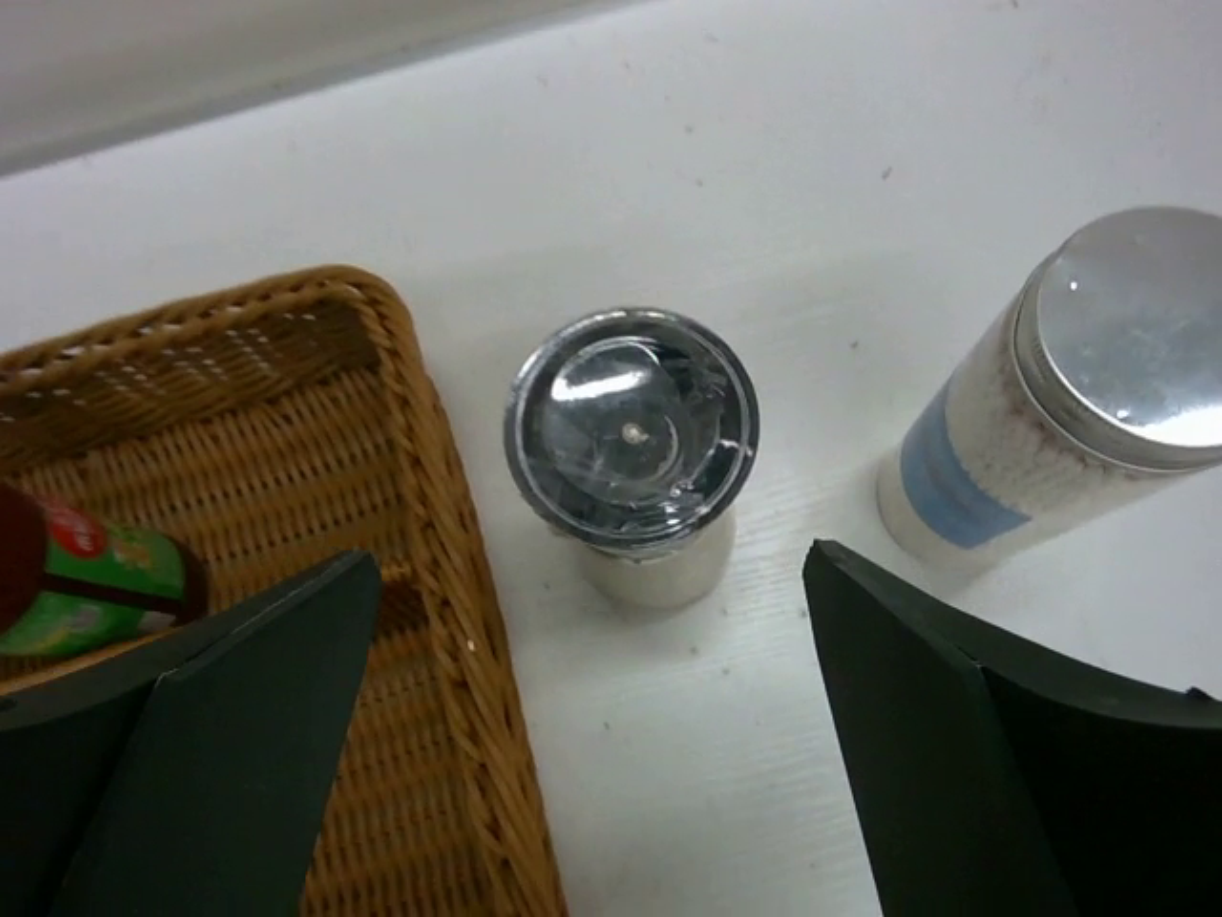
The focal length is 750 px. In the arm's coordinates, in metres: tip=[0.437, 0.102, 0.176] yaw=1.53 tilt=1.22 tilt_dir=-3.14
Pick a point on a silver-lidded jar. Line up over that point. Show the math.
Silver-lidded jar: at (1083, 405)
Going straight down, the gripper lands at: (650, 648)
Gap right in the image ≈ 0.103 m
Gap up in the image ≈ 0.031 m
Image right, in the arm's axes = (cos(yaw), sin(yaw)) = (cos(1.53), sin(1.53)) = (0.041, 0.999)
Image up, in the arm's axes = (-sin(yaw), cos(yaw)) = (-0.999, 0.041)
Move = gap right × image right + gap up × image up = 0.103 × (0.041, 0.999) + 0.031 × (-0.999, 0.041) = (-0.027, 0.104) m
Target = tip + move = (0.437, 0.102) + (-0.027, 0.104) = (0.410, 0.206) m
Distance to move = √((-0.027)² + 0.104²) = 0.107 m
Lined up to begin with (within 0.02 m)? 0.107 ≥ 0.02, so no
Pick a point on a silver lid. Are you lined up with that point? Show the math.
Silver lid: at (1117, 325)
Going straight down, the gripper lands at: (650, 648)
Gap right in the image ≈ 0.113 m
Gap up in the image ≈ 0.049 m
Image right, in the arm's axes = (cos(yaw), sin(yaw)) = (cos(1.53), sin(1.53)) = (0.041, 0.999)
Image up, in the arm's axes = (-sin(yaw), cos(yaw)) = (-0.999, 0.041)
Move = gap right × image right + gap up × image up = 0.113 × (0.041, 0.999) + 0.049 × (-0.999, 0.041) = (-0.044, 0.115) m
Target = tip + move = (0.437, 0.102) + (-0.044, 0.115) = (0.393, 0.217) m
Distance to move = √((-0.044)² + 0.115²) = 0.123 m
Lined up (within 0.02 m)? 0.123 ≥ 0.02, so no
